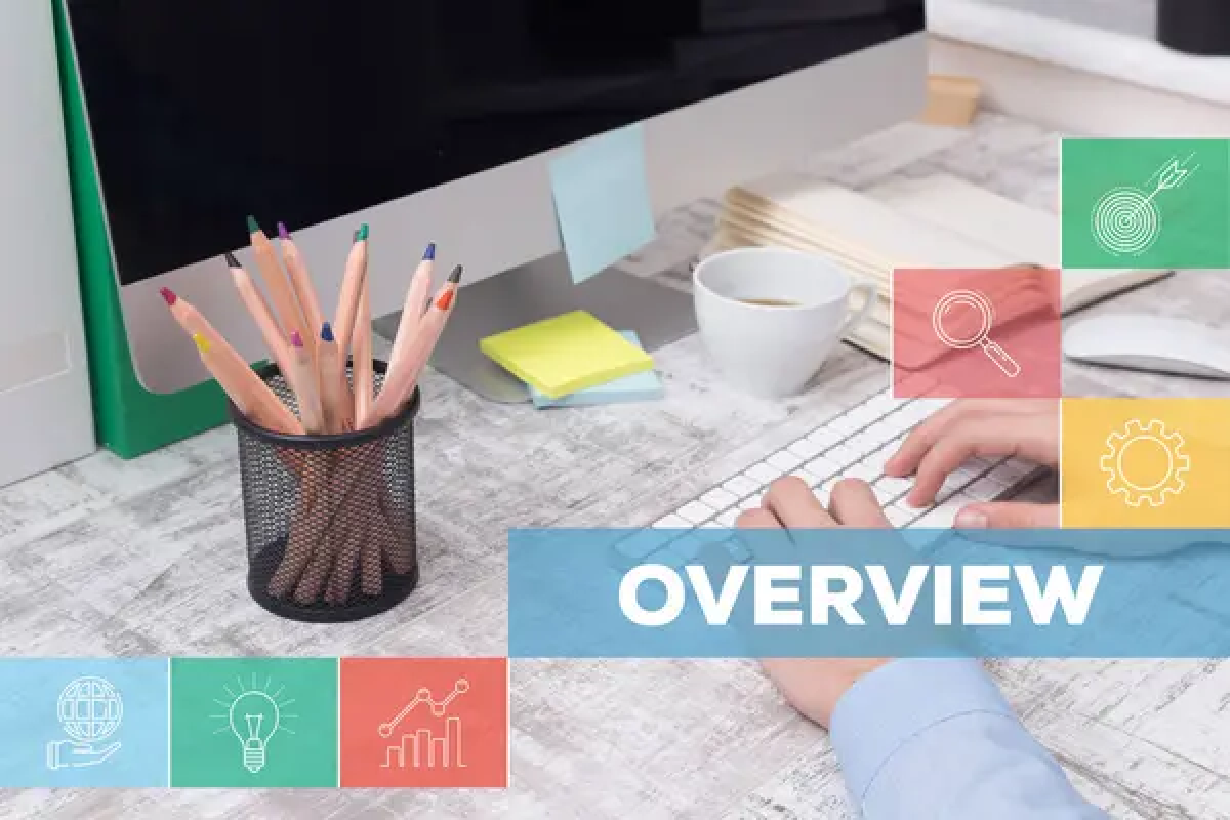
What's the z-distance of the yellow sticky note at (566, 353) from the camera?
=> 1.29 m
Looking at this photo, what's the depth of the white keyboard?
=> 1.21 m
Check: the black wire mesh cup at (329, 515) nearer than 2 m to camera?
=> yes
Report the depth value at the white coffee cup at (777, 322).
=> 1.24 m
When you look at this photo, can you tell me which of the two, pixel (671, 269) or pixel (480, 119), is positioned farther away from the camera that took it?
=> pixel (671, 269)
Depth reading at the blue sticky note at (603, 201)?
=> 1.30 m
